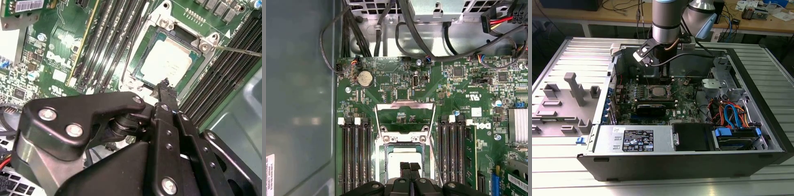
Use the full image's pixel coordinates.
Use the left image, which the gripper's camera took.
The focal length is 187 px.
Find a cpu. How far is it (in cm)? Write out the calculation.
Pixel: (165, 63)
Edge pixels: (153, 84), (179, 44)
Apparent span = sqrt((179 - 153)**2 + (84 - 44)**2) = 48 px
Actual span ~ 4.8 cm
Depth = focal length * actual span / apparent span = 187 * 4.8 / 48 = 18.7 cm
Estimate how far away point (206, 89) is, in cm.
20.8
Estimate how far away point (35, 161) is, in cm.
6.7
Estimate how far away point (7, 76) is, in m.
0.204
